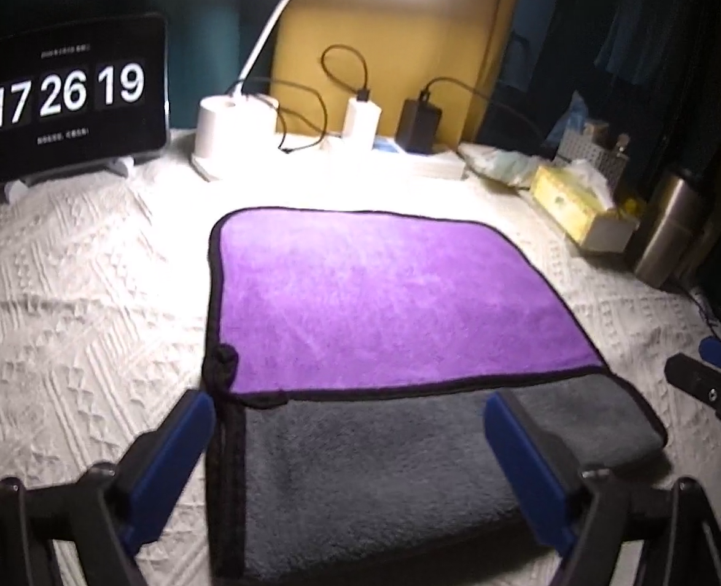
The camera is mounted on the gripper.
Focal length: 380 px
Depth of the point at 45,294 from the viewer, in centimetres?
About 19.3 centimetres.
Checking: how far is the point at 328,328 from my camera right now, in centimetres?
About 23.5 centimetres.
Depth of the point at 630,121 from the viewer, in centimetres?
About 135.2 centimetres.
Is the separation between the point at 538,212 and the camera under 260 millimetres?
No.
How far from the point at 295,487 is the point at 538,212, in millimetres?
About 459 millimetres.
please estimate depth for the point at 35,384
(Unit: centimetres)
About 14.9 centimetres.
